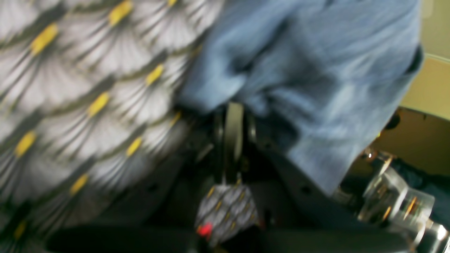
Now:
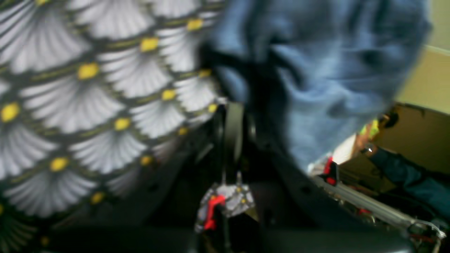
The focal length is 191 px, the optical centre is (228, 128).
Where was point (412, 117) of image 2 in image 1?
[414, 119]
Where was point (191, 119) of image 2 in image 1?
hidden
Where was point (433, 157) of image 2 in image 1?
[436, 160]
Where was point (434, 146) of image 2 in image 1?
[436, 148]
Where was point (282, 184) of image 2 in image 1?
on the gripper
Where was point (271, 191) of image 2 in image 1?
on the gripper
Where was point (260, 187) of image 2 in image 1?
on the gripper
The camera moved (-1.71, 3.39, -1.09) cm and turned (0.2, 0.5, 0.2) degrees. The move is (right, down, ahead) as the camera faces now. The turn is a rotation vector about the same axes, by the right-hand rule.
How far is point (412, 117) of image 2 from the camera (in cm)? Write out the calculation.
Match in image 1: (414, 119)
Lens distortion: small
Corrected for the turn = (414, 119) rotated by (-0.2, -0.5, -0.2) degrees = (411, 119)
Parallax in y = 119 - 117 = 2 px, too small to triangulate
Depth by eye ~ 273.9 cm
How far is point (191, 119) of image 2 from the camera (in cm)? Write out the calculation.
Match in image 1: hidden, so can't triangulate
Depth by eye ~ 12.5 cm
